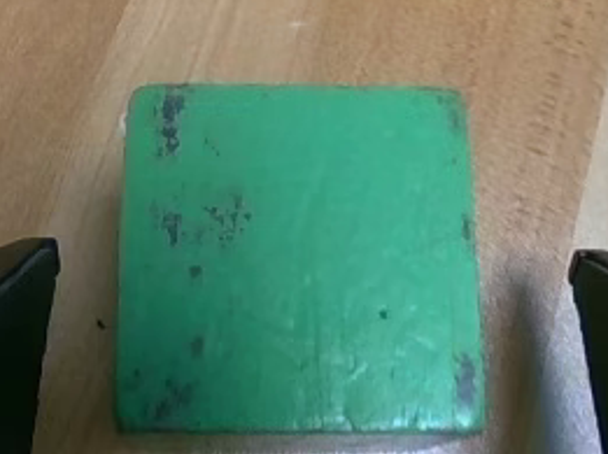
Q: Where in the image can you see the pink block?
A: Can't see any pink block
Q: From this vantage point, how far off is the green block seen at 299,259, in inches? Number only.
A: 3.9
